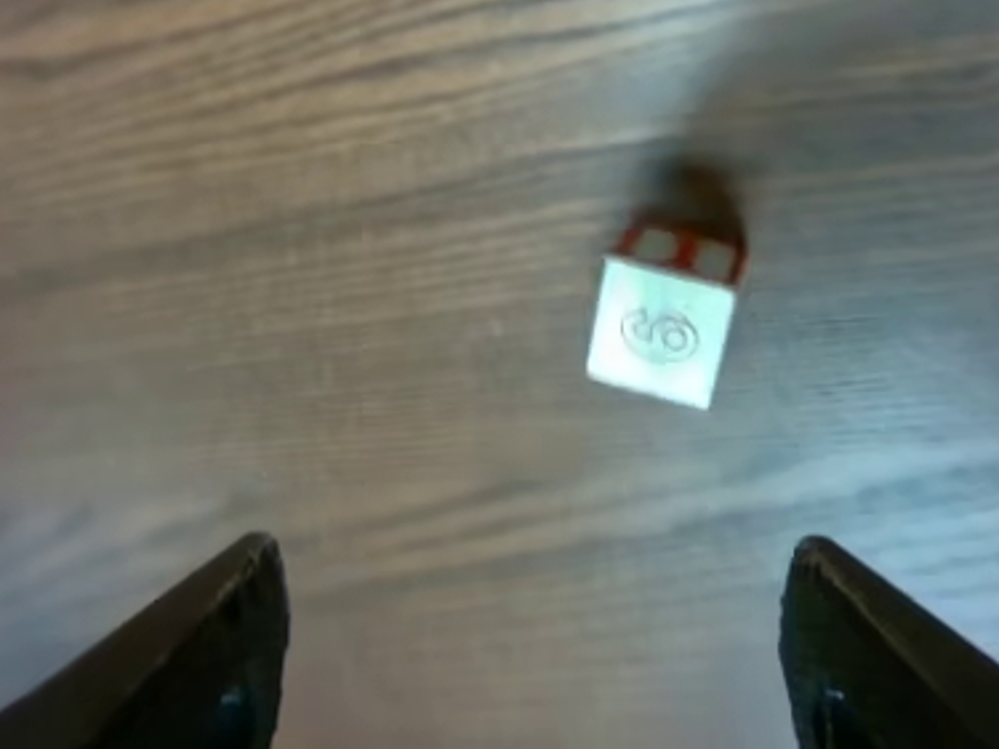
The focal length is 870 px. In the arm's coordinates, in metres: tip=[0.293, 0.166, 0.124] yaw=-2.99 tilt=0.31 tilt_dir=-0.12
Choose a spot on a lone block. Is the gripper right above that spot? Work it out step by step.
Lone block: at (656, 331)
Where the gripper would land: (669, 279)
Gap right in the picture ≈ -0.002 m
Gap up in the picture ≈ -0.013 m
Picture right, in the arm's axes = (cos(yaw), sin(yaw)) = (cos(-2.99), sin(-2.99)) = (-0.989, -0.151)
Picture up, in the arm's axes = (-sin(yaw), cos(yaw)) = (0.151, -0.989)
Move = gap right * picture right + gap up * picture up = -0.002 * (-0.989, -0.151) + (-0.013) * (0.151, -0.989) = (0.000, 0.013) m
Goal = tip + move = (0.293, 0.166) + (0.000, 0.013) = (0.293, 0.179) m
Length of the move = sqrt(0.000^2 + 0.013^2) = 0.013 m
Lined up (within 0.02 m)? 0.013 < 0.02, so yes
